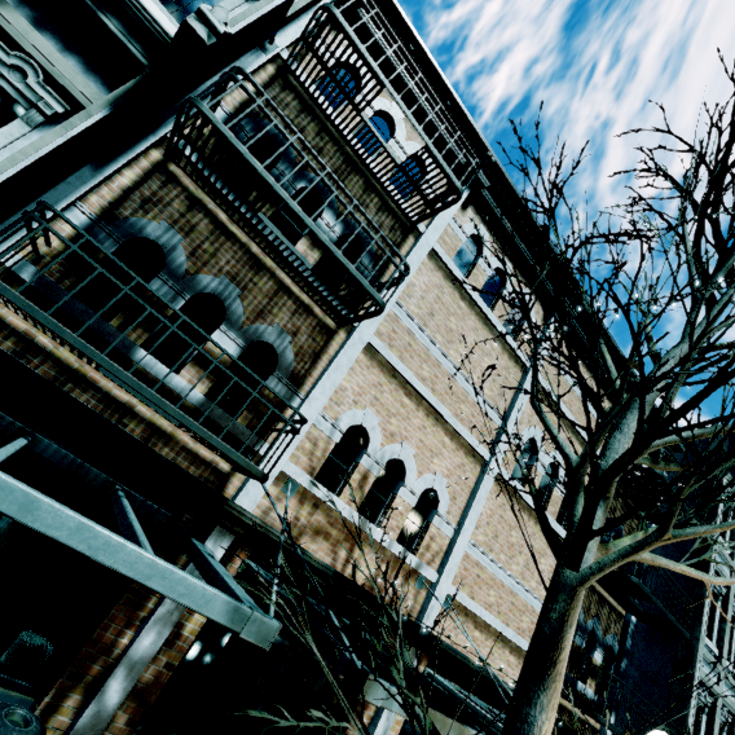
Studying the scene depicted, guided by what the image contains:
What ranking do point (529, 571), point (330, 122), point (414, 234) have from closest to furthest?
point (330, 122) → point (414, 234) → point (529, 571)

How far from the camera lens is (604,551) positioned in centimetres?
351

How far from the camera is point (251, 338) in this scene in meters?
5.92

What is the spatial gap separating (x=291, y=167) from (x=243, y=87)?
1.81 metres

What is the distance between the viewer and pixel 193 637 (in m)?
5.26

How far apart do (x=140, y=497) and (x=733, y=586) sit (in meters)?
16.8

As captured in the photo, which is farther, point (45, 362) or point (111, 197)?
point (111, 197)

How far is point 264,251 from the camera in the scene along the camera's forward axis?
6.09 meters

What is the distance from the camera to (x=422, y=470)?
7.54 m

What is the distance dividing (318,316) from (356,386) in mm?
1303

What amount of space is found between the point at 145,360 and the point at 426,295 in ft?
16.2

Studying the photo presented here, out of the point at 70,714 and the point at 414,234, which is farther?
the point at 414,234

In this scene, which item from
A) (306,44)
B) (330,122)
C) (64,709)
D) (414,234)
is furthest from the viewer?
(414,234)

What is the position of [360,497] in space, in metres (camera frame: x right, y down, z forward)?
(-0.11, 2.10, 6.76)

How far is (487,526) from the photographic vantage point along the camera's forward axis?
27.5 ft

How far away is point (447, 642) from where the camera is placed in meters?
7.56

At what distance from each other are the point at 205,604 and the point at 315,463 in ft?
12.3

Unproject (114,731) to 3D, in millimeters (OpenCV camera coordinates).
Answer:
(-2804, 4037, 4751)

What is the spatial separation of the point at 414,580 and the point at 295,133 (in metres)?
7.12

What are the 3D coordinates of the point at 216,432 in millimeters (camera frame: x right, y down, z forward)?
(-2006, 864, 5582)

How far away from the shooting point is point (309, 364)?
643 cm

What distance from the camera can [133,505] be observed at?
496 centimetres

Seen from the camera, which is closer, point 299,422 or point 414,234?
point 299,422
